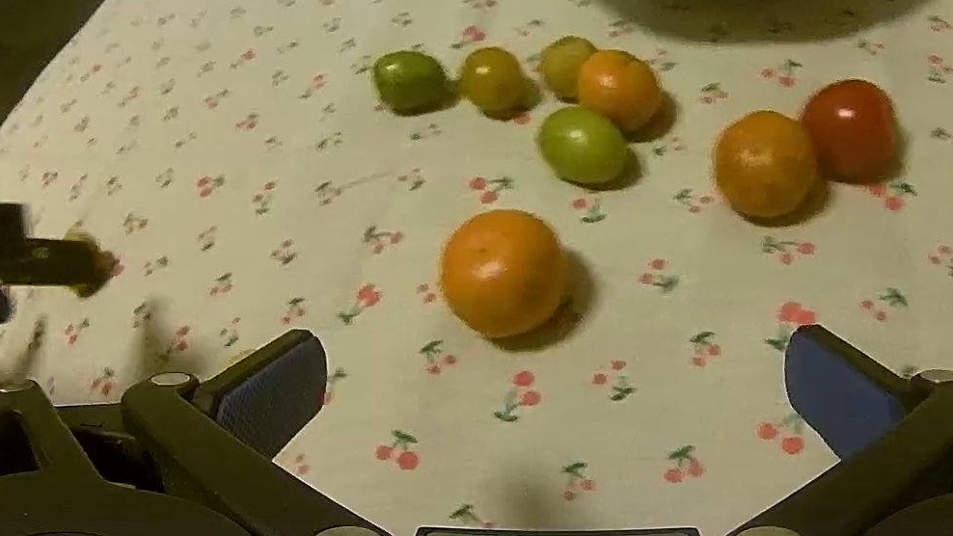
Q1. If the large orange near [503, 272] is tapped gently on its left side as the camera sees it, so it shifts a bit, are the red tomato near [851, 129] and the large orange near [503, 272] closer together or further apart afterwards?
A1. closer together

Q2. If the red tomato near [851, 129] were nudged slightly to the left from the camera's view, would the red tomato near [851, 129] and the green fruit near [584, 147] end up further apart or closer together?
A2. closer together

